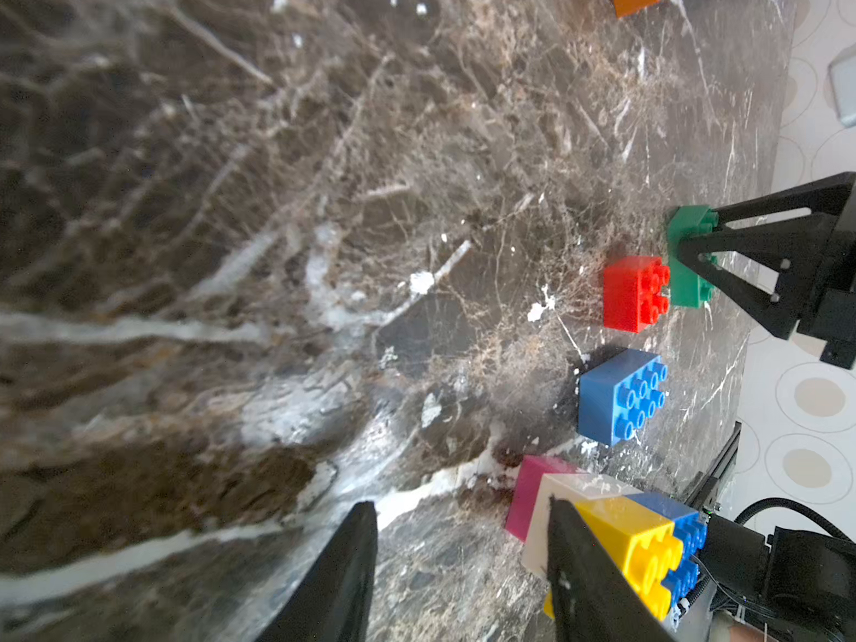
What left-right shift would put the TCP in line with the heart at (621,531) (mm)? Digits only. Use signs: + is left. -48
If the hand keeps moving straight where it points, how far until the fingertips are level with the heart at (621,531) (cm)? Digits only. 0.7
